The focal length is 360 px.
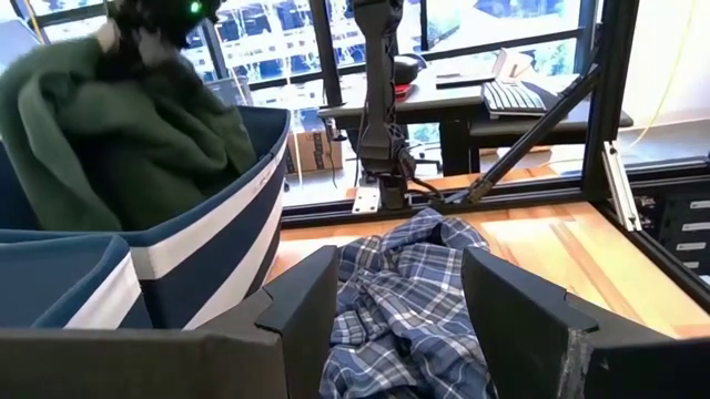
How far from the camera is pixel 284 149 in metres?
0.473

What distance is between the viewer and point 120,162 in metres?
0.330

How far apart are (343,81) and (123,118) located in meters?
0.820

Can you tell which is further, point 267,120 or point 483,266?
point 267,120

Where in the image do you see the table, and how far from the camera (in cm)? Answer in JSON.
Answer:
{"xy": [544, 246], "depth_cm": 56.6}

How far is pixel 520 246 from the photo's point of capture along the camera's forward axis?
574 mm

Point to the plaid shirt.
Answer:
[411, 287]

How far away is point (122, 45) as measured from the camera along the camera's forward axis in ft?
1.059

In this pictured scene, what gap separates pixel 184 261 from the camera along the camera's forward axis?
26.3 cm

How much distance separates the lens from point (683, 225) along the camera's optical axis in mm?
662

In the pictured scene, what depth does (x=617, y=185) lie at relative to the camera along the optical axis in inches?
23.63

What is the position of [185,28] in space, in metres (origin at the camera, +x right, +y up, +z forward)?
(-0.173, 0.176, 0.358)

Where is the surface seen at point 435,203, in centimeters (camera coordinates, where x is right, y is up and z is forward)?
(15.1, 0.0, 70.3)

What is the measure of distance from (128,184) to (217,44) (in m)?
3.026

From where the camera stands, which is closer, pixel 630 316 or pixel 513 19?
pixel 630 316

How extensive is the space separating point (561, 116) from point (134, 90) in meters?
0.614

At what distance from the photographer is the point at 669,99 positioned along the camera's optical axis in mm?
2499

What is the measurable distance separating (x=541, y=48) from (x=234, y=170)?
2857mm

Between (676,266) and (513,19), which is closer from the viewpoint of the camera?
(676,266)
